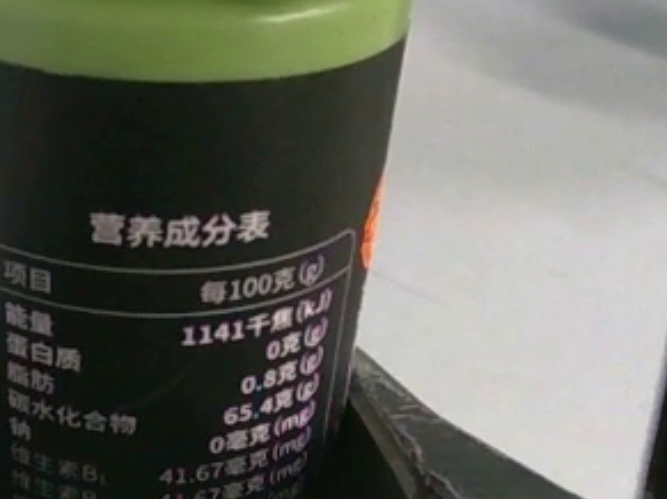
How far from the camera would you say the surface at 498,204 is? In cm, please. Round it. 44 centimetres
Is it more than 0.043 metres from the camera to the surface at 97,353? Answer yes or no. yes
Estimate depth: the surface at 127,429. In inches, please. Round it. 4 inches
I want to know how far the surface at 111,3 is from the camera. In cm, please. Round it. 8 centimetres
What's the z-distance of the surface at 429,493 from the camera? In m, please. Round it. 0.09 metres
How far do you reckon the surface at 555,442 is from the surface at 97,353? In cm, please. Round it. 34 centimetres
